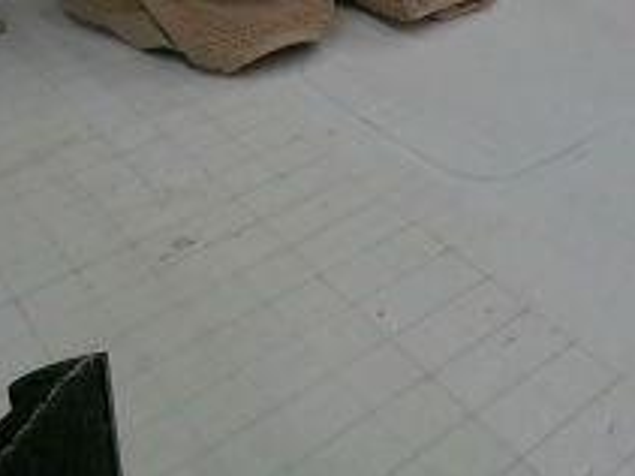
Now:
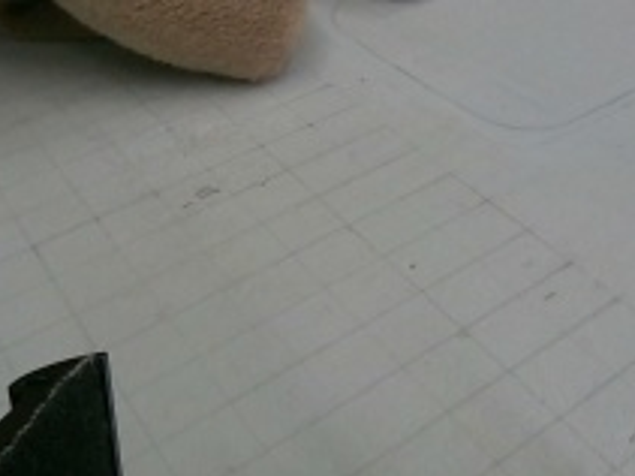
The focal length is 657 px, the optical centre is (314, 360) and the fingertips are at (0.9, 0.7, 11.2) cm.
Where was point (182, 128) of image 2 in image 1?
[157, 180]
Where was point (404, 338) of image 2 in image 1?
[373, 385]
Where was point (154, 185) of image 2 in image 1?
[132, 236]
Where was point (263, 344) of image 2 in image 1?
[239, 393]
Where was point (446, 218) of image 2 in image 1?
[412, 266]
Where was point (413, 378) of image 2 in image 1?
[382, 423]
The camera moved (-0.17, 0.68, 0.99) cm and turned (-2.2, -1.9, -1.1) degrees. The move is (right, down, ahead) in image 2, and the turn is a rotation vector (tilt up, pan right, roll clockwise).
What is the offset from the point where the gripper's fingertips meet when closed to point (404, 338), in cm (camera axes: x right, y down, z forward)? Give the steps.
Same point in image 1: (373, 385)
Lens distortion: small
Corrected for the turn = (373, 385) rotated by (2.2, 1.9, 1.1) degrees = (395, 361)
Parallax in y = 361 - 338 = 23 px
Pixels from centre = 361 - 360 = 1 px
Depth = (focal length * move down - pixels from centre * move ahead) / parallax = (657 * 0.68 - 1 * 0.99) / 23 = (446.76 - 0.99) / 23 = 445.77 / 23 = 19.4 cm
Right of the camera = (x - centre x) * depth / focal length = (404 - 314) * 19.4 / 657 = 2.7 cm
Down from the camera = (y - centre y) * depth / focal length = (338 - 360) * 19.4 / 657 = -0.6 cm
From the fingertips = (right, down, depth) - fingertips = (2.7, -0.6, 19.4) - (0.9, 0.7, 11.2) = (1.8, -1.3, 8.2) cm
Between the fingers? no
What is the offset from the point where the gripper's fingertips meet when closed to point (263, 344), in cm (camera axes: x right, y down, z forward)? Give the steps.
Same point in image 1: (239, 393)
Lens distortion: small
Corrected for the turn = (239, 393) rotated by (2.2, 1.9, 1.1) degrees = (261, 366)
Parallax in y = 366 - 344 = 22 px
Pixels from centre = 366 - 360 = 6 px
Depth = (focal length * move down - pixels from centre * move ahead) / parallax = (657 * 0.68 - 6 * 0.99) / 22 = (446.76 - 5.94) / 22 = 440.82 / 22 = 20.0 cm
Right of the camera = (x - centre x) * depth / focal length = (263 - 314) * 20.0 / 657 = -1.6 cm
Down from the camera = (y - centre y) * depth / focal length = (344 - 360) * 20.0 / 657 = -0.5 cm
From the fingertips = (right, down, depth) - fingertips = (-1.6, -0.5, 20.0) - (0.9, 0.7, 11.2) = (-2.5, -1.2, 8.8) cm
Between the fingers? no
